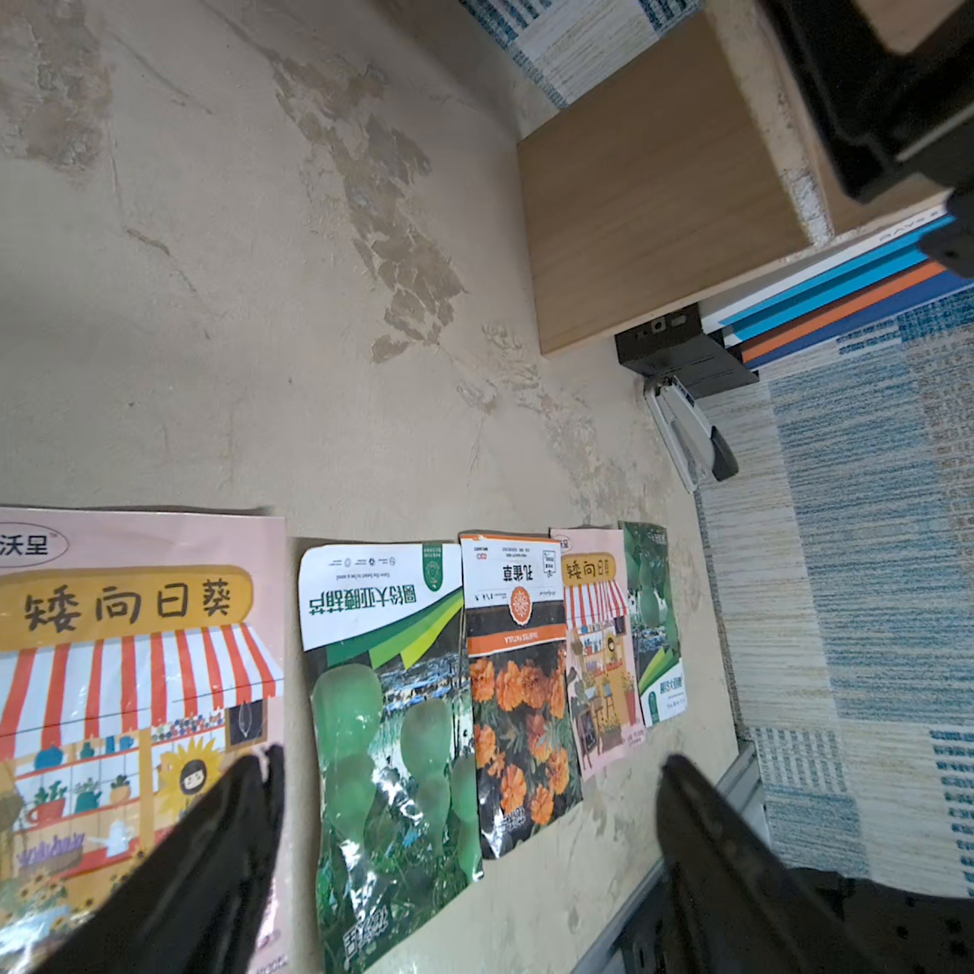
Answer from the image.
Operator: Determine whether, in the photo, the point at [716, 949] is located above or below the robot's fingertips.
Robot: Below.
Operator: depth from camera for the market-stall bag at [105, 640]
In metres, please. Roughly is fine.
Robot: ~0.19 metres.
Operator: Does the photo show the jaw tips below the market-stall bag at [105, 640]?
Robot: Yes.
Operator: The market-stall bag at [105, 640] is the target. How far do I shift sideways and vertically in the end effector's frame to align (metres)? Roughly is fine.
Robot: 0.13 metres to the left and 0.05 metres down.
